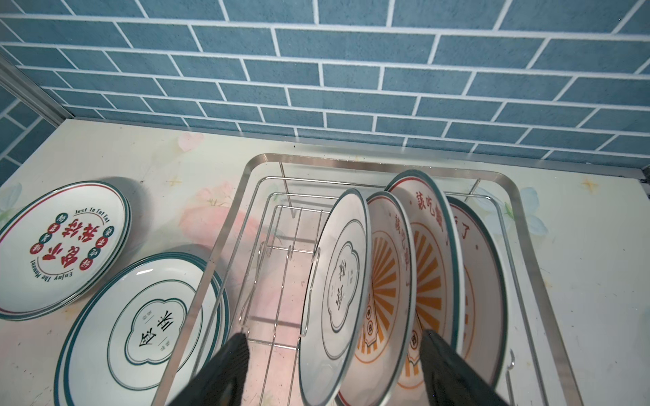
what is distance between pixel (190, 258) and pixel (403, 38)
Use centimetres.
39.8 cm.
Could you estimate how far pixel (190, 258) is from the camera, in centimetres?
31.8 cm.
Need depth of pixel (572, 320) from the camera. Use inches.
11.3 in.
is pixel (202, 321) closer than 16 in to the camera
Yes.
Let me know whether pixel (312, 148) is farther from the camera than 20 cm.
Yes.
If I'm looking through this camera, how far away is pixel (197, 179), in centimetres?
41.6 cm.
